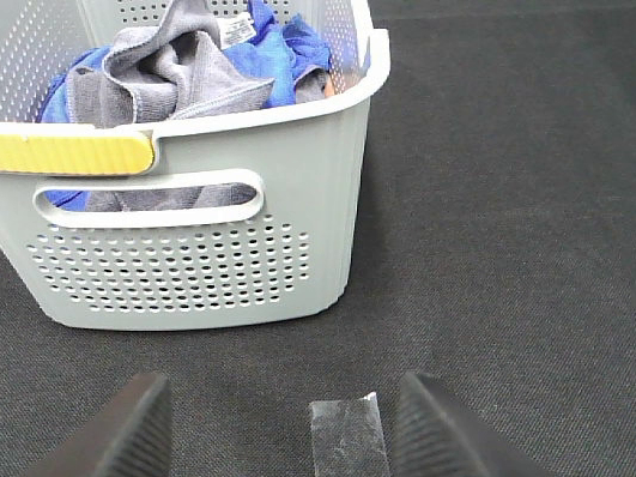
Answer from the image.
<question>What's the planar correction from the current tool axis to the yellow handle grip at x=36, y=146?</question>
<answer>To line the gripper up with the yellow handle grip at x=36, y=146, it should move 0.116 meters to the left and 0.022 meters up.</answer>
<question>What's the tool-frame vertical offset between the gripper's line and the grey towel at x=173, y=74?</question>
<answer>In the tool frame, the up-or-down offset from the tool line to the grey towel at x=173, y=74 is 0.048 meters up.</answer>
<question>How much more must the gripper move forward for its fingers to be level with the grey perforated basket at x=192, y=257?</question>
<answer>The gripper's remaining advance to be level with the grey perforated basket at x=192, y=257 is 0.234 meters.</answer>
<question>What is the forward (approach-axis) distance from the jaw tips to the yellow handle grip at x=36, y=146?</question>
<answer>In the gripper's forward direction, the gap from the tips to the yellow handle grip at x=36, y=146 measures 0.186 meters.</answer>
